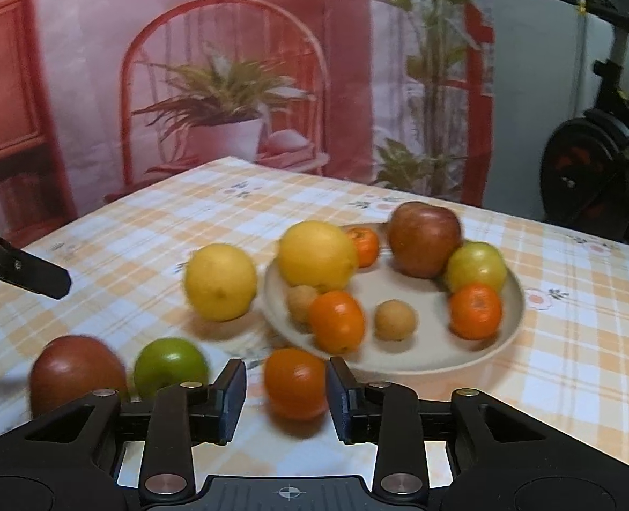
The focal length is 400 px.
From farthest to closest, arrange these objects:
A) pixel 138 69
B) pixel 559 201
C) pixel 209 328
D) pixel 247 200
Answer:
pixel 559 201
pixel 138 69
pixel 247 200
pixel 209 328

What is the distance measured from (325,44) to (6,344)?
745mm

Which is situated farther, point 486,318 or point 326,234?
point 326,234

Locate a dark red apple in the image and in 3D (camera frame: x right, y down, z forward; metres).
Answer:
(75, 373), at (-0.118, 0.058, 0.167)

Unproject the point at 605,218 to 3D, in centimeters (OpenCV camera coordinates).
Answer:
(95.9, -13.2, 105.8)

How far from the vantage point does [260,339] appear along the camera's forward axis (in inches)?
10.70

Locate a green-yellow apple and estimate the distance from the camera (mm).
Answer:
[474,268], 273 mm

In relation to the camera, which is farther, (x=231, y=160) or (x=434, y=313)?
(x=231, y=160)

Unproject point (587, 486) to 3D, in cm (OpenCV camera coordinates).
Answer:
(4.8, 3.8, 4.7)

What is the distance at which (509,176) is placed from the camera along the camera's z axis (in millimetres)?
1452

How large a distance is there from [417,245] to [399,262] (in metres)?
0.03

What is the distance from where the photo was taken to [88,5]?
0.51 meters

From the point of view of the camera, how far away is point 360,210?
1.549ft

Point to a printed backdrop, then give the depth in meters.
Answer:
(196, 58), 0.647 meters

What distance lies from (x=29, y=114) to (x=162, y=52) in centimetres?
26.7

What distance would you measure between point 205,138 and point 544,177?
124.8 centimetres

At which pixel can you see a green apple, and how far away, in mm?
(168,365), 197 mm

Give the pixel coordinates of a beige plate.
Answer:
(512, 321)

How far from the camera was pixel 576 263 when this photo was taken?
35.1 cm

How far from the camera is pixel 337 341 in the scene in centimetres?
23.8

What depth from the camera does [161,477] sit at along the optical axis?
5.6cm

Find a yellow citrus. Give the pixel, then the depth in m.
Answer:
[316, 255], 0.285 m

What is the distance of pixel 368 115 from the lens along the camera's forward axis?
84.5 centimetres
